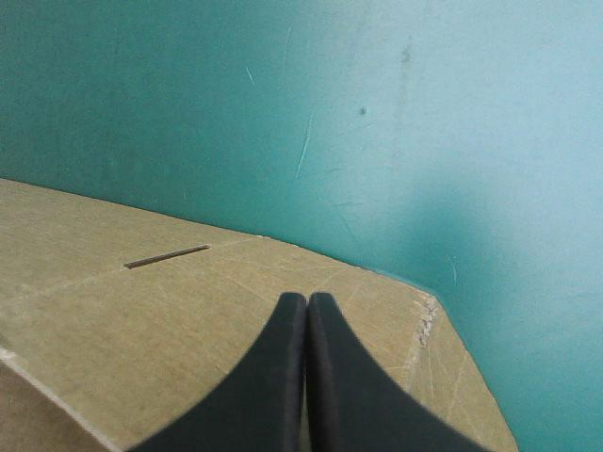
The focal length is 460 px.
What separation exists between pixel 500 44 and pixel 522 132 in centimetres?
4.8

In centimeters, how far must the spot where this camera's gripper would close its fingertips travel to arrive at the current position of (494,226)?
16.4

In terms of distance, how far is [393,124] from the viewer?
0.27 meters

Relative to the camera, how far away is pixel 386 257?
26.7 centimetres

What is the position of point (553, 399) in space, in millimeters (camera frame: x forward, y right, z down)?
(242, 131, 101)

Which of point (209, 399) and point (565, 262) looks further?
point (565, 262)

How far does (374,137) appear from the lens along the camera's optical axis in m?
0.27

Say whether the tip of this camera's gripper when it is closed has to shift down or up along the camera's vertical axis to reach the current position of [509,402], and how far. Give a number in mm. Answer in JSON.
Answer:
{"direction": "down", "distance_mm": 73}

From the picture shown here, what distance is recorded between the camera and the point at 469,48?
0.25 metres

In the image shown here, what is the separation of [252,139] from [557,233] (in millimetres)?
178

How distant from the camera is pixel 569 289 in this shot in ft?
0.79

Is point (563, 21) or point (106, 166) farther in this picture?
point (106, 166)

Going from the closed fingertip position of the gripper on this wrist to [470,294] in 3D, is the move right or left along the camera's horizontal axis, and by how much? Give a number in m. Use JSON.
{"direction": "right", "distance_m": 0.091}

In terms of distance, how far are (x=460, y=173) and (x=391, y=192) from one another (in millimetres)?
38

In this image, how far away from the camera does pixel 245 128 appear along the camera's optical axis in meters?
0.29

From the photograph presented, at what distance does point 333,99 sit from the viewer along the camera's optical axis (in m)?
0.28

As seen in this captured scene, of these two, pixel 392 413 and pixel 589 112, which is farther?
pixel 589 112

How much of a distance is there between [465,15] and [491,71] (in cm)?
3.3

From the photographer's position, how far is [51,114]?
339 mm

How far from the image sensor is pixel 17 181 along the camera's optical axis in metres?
0.35

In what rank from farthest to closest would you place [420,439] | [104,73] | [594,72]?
[104,73] → [594,72] → [420,439]

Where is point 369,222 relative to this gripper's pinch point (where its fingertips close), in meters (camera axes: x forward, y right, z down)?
(0.147, 0.039, -0.021)

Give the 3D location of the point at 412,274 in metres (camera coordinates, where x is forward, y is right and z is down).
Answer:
(0.263, 0.063, 0.040)

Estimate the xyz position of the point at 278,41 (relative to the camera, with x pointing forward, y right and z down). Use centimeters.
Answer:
(28.4, -1.4, -9.9)

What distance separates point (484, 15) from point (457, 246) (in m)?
0.12

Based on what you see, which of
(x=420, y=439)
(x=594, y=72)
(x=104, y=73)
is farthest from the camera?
(x=104, y=73)
